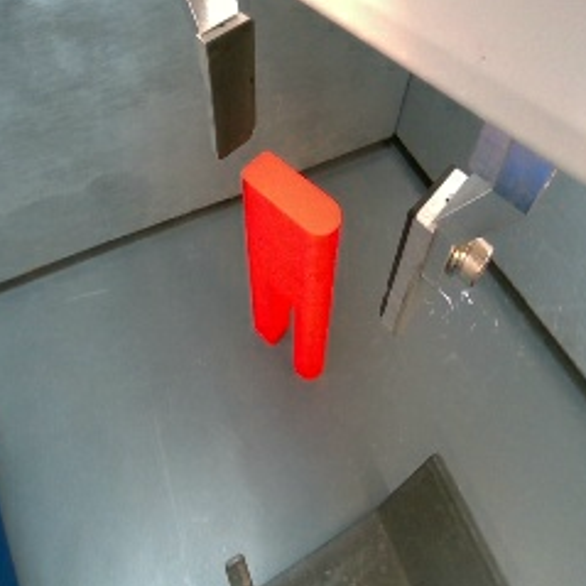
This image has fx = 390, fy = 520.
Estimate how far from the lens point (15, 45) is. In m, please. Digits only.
0.256
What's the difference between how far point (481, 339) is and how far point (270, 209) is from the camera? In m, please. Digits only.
0.083
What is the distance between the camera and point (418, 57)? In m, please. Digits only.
0.073
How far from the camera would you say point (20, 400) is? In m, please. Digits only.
0.235
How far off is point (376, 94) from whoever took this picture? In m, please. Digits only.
0.340
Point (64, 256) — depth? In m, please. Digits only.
0.280
